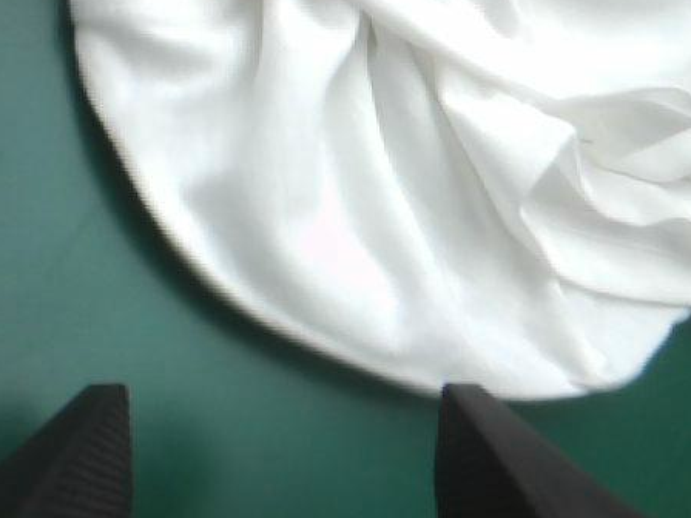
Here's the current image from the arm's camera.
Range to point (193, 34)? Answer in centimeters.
15.0
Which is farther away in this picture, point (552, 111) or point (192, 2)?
point (552, 111)
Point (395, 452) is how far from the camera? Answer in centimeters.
17.4
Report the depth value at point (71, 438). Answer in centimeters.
9.4
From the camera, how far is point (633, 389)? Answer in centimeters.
22.5
